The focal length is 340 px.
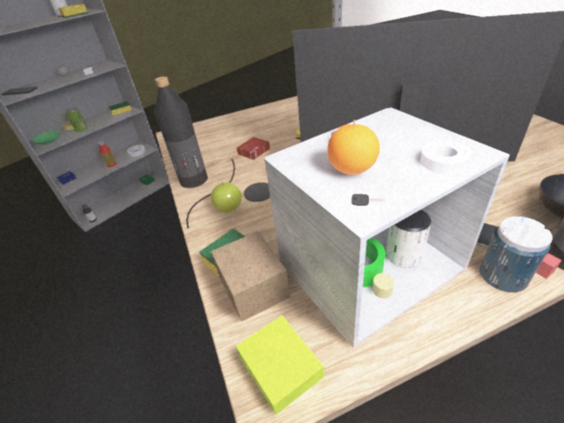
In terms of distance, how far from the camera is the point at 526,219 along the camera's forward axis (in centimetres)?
61.0

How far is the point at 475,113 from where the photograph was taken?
0.78 meters

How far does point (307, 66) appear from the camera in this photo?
767 millimetres

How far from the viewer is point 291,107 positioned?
4.600 ft

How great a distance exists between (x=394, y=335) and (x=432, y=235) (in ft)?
0.79

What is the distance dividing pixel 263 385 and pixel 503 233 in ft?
1.57

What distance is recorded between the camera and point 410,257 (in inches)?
26.57

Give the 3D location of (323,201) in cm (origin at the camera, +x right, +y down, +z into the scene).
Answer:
(5.9, -1.4, 47.9)

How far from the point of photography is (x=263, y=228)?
0.85m

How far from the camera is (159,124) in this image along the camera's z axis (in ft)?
2.96

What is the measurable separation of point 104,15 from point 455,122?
1.81 meters

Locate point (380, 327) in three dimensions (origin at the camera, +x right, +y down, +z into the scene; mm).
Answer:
(176, 207, 606)

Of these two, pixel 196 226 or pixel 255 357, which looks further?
pixel 196 226

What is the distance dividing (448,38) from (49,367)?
5.869ft

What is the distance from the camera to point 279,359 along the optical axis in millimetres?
549

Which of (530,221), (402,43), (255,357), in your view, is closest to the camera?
(255,357)

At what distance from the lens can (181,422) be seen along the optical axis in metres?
1.19

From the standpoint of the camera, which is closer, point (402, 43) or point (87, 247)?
point (402, 43)

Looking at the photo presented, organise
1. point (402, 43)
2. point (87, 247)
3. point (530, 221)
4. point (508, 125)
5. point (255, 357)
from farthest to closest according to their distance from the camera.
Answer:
point (87, 247)
point (508, 125)
point (402, 43)
point (530, 221)
point (255, 357)

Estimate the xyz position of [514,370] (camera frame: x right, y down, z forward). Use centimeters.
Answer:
(83.2, 57.0, 121.5)

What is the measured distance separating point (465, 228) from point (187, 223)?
0.65 m

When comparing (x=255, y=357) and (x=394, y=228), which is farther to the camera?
(x=394, y=228)

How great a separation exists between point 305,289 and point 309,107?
437 millimetres
